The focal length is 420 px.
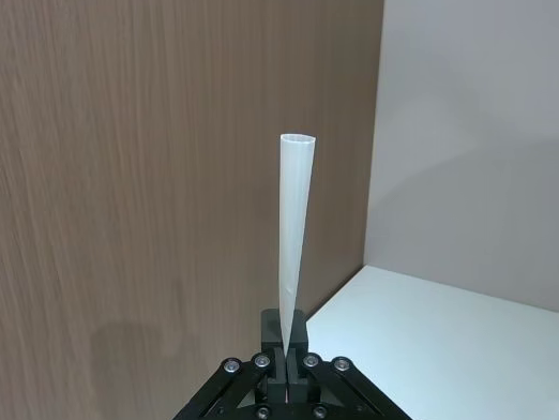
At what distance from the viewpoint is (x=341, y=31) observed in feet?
1.768

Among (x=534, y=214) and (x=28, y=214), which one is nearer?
(x=28, y=214)

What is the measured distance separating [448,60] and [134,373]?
0.575m

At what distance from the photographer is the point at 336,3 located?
51.5 cm

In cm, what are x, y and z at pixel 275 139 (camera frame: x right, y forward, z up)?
(-0.4, 45.5, 7.5)

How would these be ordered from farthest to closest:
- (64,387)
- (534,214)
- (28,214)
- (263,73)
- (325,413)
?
1. (534,214)
2. (263,73)
3. (64,387)
4. (28,214)
5. (325,413)

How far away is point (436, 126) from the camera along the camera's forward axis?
0.652 meters

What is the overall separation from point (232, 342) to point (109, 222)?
222 mm

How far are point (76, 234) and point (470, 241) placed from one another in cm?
59.7

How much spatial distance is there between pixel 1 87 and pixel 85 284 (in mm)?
132

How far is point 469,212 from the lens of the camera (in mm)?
664

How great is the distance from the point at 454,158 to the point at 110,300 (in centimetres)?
54.3

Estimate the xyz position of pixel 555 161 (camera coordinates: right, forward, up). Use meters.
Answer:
(0.378, 0.589, 0.067)

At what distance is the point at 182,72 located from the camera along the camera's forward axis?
326 mm

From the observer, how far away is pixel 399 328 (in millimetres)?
593

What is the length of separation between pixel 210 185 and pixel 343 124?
279 mm

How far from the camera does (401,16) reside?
2.077 ft

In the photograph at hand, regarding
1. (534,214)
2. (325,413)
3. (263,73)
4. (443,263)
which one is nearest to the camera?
(325,413)

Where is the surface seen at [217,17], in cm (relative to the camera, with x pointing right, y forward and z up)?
(-5.0, 34.9, 15.7)

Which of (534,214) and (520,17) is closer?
(520,17)

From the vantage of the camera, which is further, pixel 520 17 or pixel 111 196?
pixel 520 17

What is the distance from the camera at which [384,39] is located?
65.2 cm

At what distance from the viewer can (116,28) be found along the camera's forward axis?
27.1 centimetres
